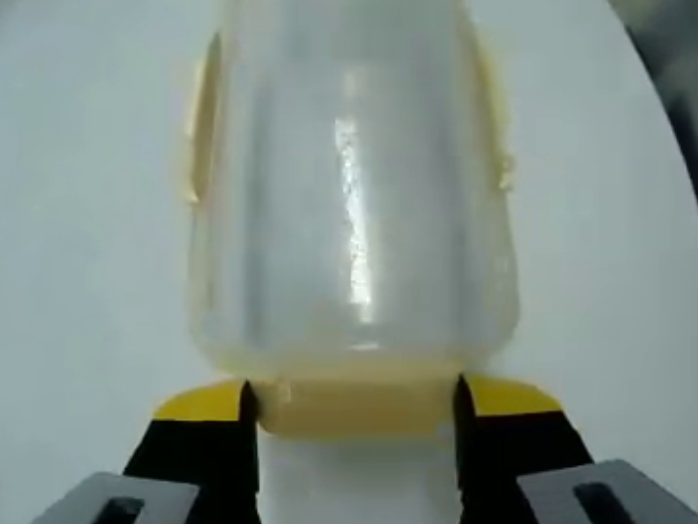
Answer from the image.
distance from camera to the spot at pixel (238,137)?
About 19.0 centimetres from the camera.
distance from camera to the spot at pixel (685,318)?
About 18.7 centimetres from the camera.
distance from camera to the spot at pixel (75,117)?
About 23.7 centimetres from the camera.
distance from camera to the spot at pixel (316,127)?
About 19.0 centimetres from the camera.
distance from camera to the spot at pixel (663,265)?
About 19.5 centimetres from the camera.
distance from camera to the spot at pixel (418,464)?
About 18.4 centimetres from the camera.
